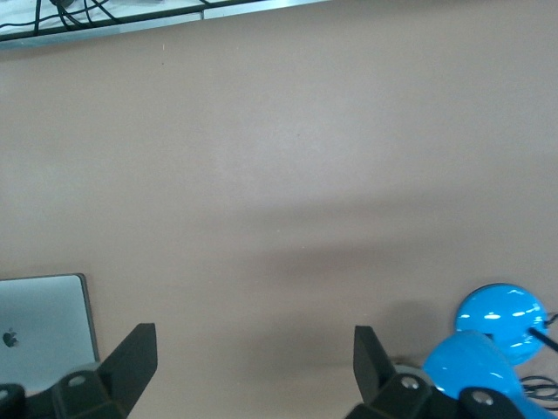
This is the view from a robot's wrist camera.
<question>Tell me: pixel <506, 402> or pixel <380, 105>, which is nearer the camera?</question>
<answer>pixel <506, 402></answer>
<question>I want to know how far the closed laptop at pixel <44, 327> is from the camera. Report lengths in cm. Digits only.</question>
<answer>60.7</answer>
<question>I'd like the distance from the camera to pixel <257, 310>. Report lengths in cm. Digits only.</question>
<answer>58.2</answer>
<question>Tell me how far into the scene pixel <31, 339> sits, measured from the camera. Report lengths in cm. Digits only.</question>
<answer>61.1</answer>
